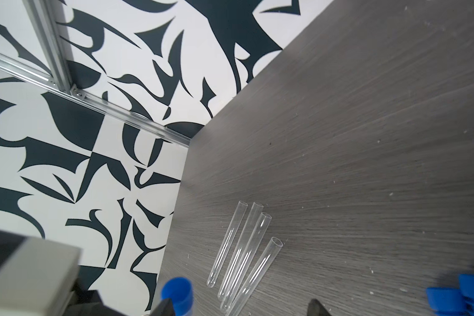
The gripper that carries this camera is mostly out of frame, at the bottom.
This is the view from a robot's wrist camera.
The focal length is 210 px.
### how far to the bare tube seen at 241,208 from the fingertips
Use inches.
About 10.1 in from the bare tube seen at 241,208.

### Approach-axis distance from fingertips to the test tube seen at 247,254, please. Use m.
Approx. 0.166 m.

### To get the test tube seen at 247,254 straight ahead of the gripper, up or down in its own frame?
For pointing at the test tube seen at 247,254, the required vertical shift in the gripper frame is down.

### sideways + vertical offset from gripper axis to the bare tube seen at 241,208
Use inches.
The alignment correction needed for the bare tube seen at 241,208 in gripper coordinates is 0.5 in to the left and 3.8 in down.

